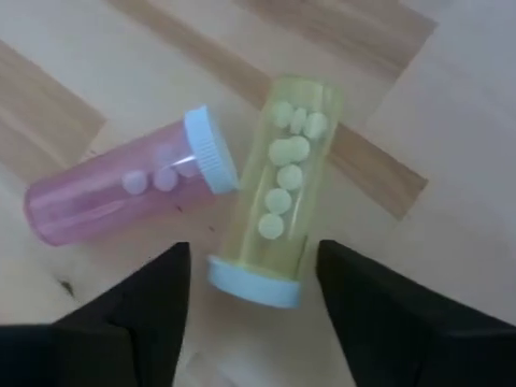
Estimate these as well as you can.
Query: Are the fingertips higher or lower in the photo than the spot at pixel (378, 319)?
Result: higher
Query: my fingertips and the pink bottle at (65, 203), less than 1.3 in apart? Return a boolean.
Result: false
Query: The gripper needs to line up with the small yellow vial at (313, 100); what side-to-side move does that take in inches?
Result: 0.7 to the right
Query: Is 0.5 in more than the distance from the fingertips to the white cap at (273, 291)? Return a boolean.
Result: false
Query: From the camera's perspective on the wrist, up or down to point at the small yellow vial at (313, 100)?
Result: up
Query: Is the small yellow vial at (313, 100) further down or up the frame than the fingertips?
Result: up
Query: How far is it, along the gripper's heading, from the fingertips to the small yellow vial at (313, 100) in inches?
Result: 0.5
